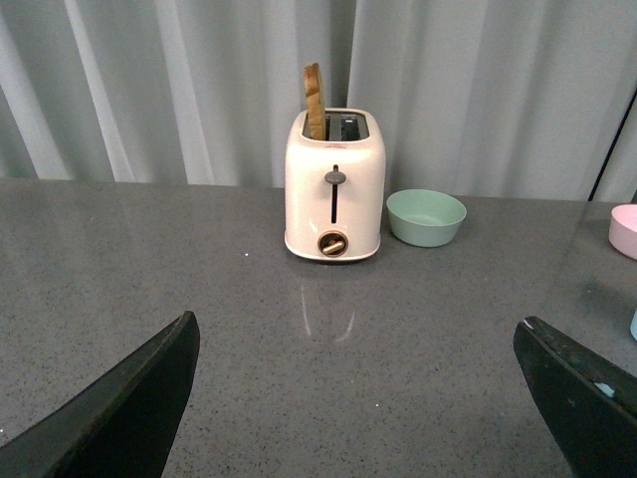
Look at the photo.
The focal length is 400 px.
At what distance from the camera does the toaster appear, in m? Answer in a sentence.
It's 0.455 metres away.
